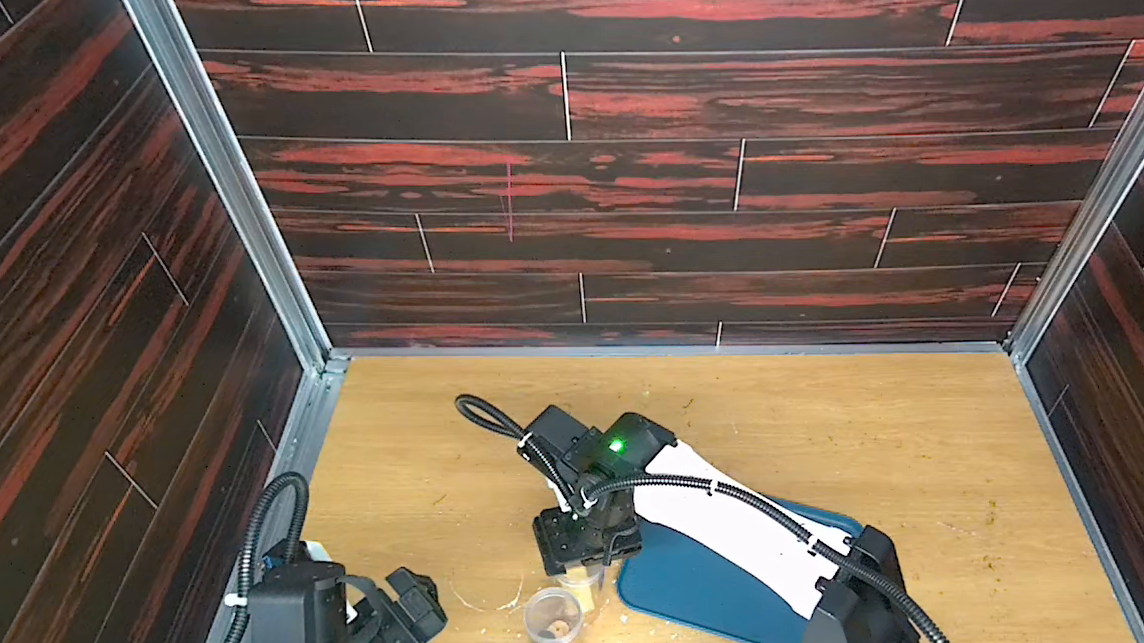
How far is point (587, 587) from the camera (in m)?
0.887
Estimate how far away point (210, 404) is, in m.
0.964
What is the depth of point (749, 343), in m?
1.238
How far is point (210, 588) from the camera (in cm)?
96.8
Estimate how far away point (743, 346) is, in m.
1.236
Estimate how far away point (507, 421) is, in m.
0.710
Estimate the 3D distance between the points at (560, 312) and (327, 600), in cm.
73.7
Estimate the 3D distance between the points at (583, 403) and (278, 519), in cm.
47.4
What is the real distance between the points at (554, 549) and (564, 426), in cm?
14.3
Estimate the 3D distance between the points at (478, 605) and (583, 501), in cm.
38.5
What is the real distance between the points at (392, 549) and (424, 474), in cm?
12.0
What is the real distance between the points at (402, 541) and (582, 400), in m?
0.349
